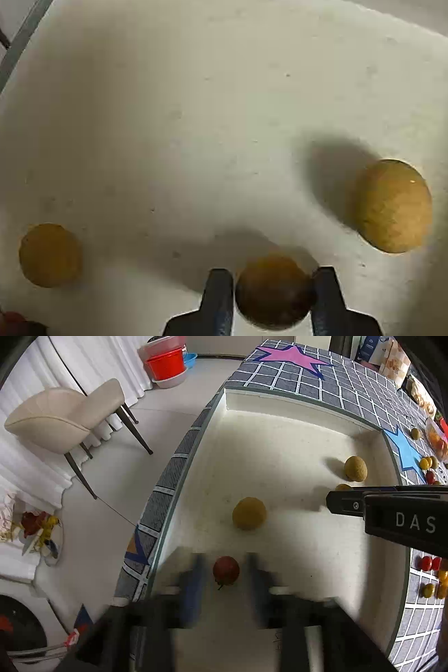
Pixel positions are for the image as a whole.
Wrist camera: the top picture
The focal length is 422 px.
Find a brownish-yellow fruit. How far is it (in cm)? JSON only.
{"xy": [273, 291], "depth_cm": 10.9}
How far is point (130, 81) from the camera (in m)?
0.164
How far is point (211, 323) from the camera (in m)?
0.091
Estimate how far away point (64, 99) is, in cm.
17.2
